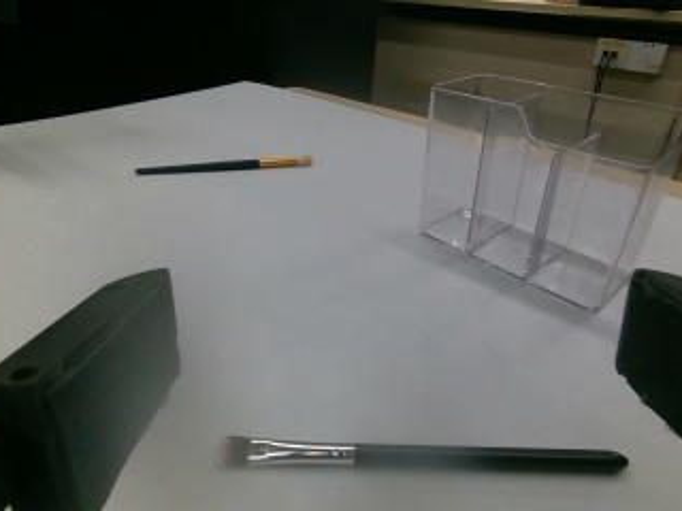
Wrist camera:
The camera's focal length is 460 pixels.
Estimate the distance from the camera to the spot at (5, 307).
Around 0.256 m
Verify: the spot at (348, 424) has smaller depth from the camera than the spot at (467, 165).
Yes
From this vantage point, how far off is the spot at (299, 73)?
Around 1.270 m
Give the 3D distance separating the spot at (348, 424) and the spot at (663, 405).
Around 0.133 m
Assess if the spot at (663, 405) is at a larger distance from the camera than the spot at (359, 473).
No
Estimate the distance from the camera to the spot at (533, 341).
Around 0.230 m
